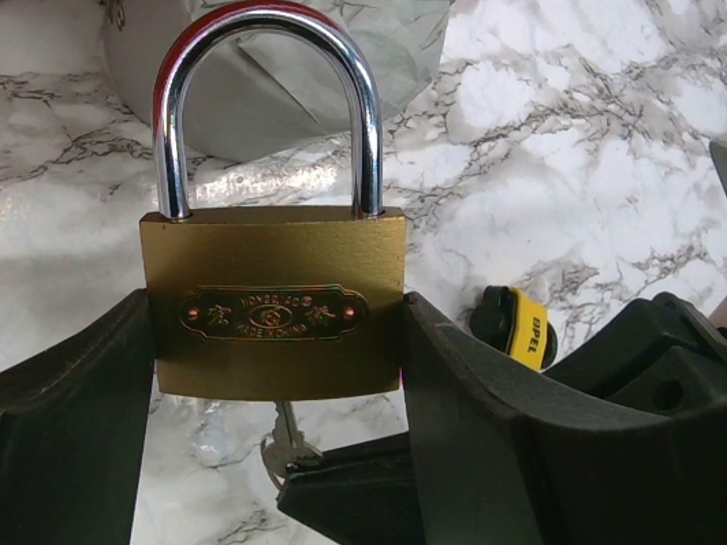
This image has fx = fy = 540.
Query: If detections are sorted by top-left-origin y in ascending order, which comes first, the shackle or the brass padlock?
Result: the shackle
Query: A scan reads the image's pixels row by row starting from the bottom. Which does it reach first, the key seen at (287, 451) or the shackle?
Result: the key
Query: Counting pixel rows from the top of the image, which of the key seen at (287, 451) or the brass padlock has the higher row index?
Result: the key
